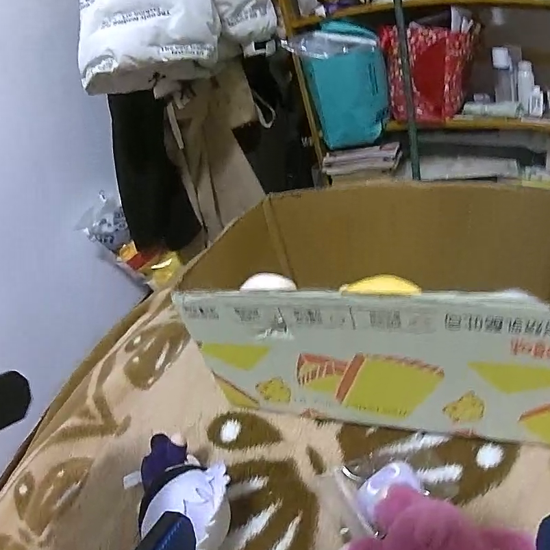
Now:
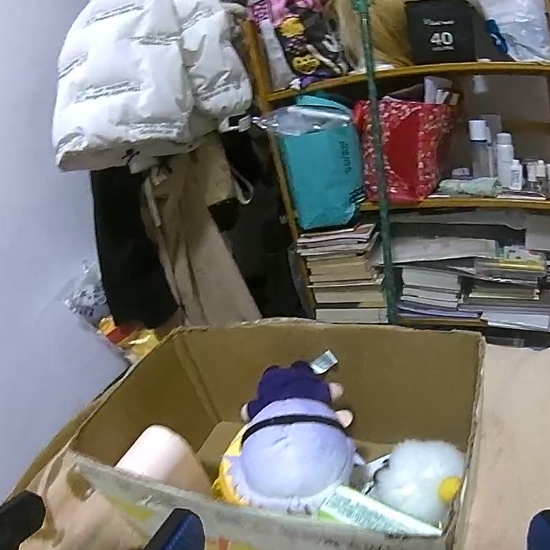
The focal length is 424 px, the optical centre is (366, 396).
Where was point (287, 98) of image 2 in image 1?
[312, 25]
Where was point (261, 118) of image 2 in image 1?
[289, 41]
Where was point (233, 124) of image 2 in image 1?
[259, 48]
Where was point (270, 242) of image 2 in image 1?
[292, 163]
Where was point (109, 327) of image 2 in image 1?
[130, 253]
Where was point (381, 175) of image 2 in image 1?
[409, 95]
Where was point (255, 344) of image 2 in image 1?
[345, 207]
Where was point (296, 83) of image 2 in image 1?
[322, 10]
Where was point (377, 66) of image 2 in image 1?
out of view
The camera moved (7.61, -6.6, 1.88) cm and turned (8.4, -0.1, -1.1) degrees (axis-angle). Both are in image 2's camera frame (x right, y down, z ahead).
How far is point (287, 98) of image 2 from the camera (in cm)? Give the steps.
Match in image 1: (312, 25)
Lens distortion: too large to triangulate
Estimated depth ≈ 82.2 cm
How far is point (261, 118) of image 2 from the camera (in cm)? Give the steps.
Match in image 1: (289, 41)
Lens distortion: too large to triangulate
Estimated depth ≈ 79.9 cm
